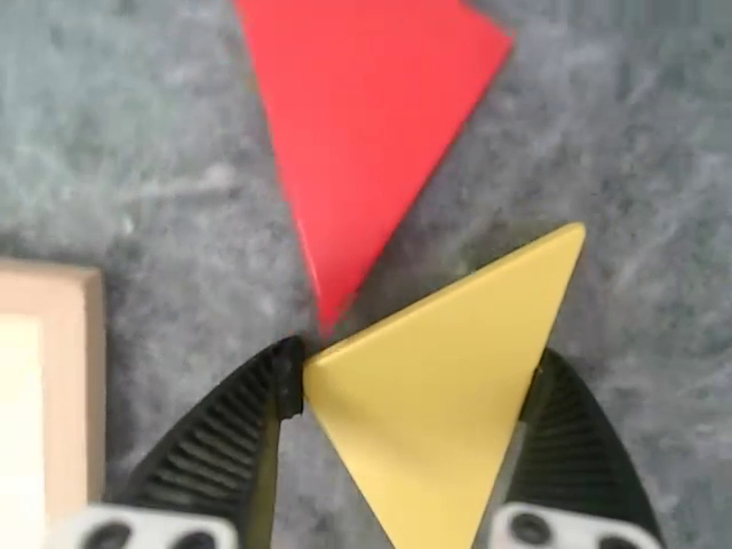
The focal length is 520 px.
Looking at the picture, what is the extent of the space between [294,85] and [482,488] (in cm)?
9.6

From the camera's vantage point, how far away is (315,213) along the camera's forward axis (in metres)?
0.106

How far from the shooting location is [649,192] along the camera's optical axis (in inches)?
4.36

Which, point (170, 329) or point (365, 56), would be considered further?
point (170, 329)

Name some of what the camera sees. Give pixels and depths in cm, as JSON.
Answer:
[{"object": "yellow triangle", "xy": [440, 390], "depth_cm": 11.1}, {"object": "red triangle", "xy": [366, 114], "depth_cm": 10.1}]

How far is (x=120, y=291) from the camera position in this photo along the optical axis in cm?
11.7

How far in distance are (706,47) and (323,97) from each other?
78 mm

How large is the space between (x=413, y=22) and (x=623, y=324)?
79 mm

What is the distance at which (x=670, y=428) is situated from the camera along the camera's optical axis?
12.2 cm

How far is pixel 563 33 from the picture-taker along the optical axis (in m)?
0.105

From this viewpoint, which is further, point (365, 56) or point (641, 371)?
point (641, 371)

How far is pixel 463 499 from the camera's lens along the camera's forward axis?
4.70 inches

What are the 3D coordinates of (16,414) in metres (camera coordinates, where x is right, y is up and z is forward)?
(-0.081, -0.034, 0.122)

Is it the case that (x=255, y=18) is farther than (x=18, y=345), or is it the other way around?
(x=18, y=345)

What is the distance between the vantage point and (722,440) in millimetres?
122

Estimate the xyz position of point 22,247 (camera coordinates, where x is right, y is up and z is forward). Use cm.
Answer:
(-7.4, 0.5, 11.5)

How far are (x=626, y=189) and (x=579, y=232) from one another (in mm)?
18

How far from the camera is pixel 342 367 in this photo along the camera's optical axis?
0.362ft
